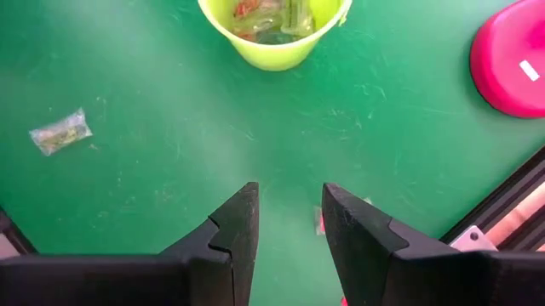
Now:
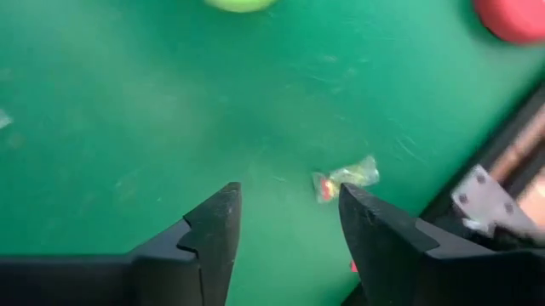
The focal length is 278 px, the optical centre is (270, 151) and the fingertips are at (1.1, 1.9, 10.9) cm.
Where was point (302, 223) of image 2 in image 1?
[301, 251]
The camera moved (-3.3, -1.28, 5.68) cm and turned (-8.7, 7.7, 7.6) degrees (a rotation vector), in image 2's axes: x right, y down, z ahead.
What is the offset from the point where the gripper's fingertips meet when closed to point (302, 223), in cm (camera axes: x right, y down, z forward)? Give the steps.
Same point in image 1: (301, 251)
Lens distortion: small
Without the rotation = (301, 251) rotated by (8.7, -7.7, -7.6) degrees = (273, 203)
Disparity in x = 273 - 302 = -29 px
Pixels from centre = 273 - 270 = 3 px
Depth = (focal length * move right - pixels from centre * move ahead) / disparity = (278 * (-3.3) - 3 * 5.68) / (-29) = (-917.4 - 17.04) / (-29) = -934.44 / (-29) = 32.2 cm
Right of the camera = (x - centre x) * depth / focal length = (302 - 270) * 32.2 / 278 = 3.7 cm
Down from the camera = (y - centre y) * depth / focal length = (223 - 151) * 32.2 / 278 = 8.3 cm
Offset = (right, down, depth) - fingertips = (3.7, 8.3, 32.2) - (1.1, 1.9, 10.9) = (2.6, 6.4, 21.3) cm
Between the fingers? no
